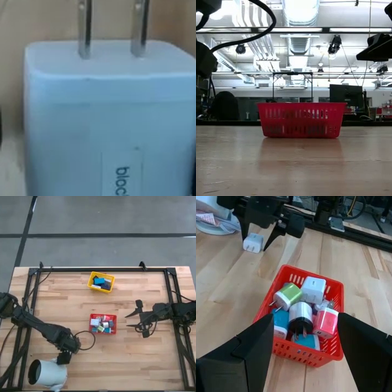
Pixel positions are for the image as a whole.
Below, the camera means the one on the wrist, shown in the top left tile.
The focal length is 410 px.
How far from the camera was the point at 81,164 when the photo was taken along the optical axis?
80mm

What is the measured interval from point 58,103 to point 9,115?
0.032 meters

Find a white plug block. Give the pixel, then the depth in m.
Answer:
[113, 140], 0.080 m

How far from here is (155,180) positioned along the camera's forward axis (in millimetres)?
85

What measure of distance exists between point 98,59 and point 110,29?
0.059 ft

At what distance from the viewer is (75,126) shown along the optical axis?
77 mm

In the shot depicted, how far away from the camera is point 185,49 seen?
4.21 inches

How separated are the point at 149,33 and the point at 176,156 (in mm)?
33

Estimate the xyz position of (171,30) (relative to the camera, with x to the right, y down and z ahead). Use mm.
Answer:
(18, -17, 104)

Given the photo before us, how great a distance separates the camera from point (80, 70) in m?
0.076

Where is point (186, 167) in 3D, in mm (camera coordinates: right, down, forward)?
(18, 14, 87)

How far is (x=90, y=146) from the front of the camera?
7.9 cm

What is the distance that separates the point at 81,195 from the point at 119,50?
32mm

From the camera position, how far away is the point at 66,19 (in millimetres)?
96

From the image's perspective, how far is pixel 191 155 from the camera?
0.285 ft
